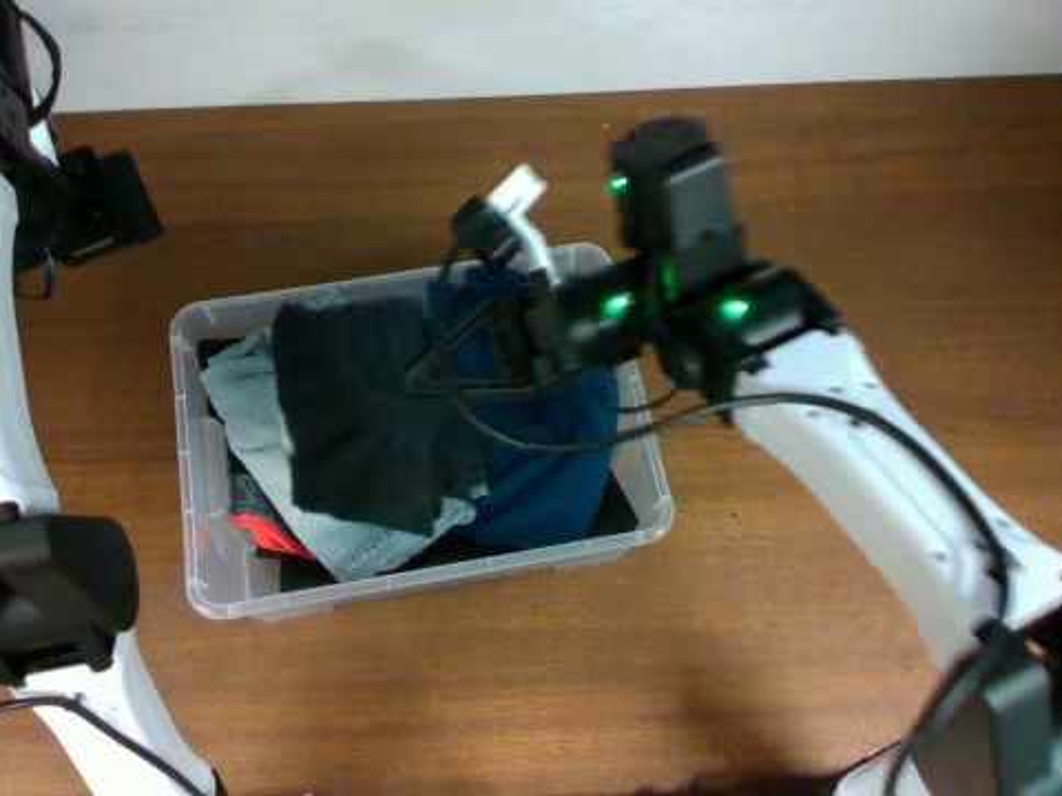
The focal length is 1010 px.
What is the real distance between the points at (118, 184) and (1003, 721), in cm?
61.5
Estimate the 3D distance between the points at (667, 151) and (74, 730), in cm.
47.1
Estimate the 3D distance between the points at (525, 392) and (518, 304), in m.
0.053
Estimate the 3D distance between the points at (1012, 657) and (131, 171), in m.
0.611
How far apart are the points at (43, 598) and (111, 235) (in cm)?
27.9
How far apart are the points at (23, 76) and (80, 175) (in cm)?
9.1
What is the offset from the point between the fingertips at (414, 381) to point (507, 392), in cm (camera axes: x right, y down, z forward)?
5.7, 0.7, -1.6
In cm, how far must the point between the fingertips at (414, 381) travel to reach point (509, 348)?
6.3
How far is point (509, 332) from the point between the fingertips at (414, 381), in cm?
6.6
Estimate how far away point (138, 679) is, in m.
0.612
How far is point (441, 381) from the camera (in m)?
0.621
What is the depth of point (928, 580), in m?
0.456
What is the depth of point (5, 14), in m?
0.589
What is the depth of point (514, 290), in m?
0.610
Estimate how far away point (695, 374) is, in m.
0.555
